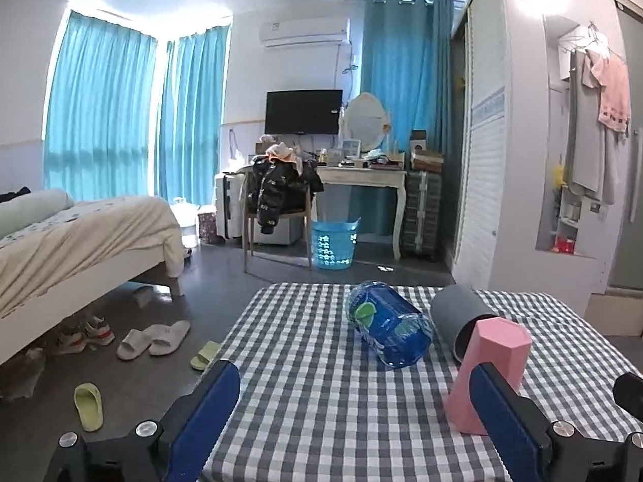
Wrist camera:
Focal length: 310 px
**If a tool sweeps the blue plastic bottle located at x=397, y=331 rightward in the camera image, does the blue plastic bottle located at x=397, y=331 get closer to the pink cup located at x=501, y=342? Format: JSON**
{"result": "yes"}

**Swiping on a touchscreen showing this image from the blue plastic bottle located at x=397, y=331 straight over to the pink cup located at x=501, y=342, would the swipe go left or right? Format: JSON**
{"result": "right"}

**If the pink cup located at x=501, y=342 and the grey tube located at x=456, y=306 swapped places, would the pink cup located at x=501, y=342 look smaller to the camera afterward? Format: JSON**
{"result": "yes"}

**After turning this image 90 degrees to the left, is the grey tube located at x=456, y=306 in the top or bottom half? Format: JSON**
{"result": "top"}

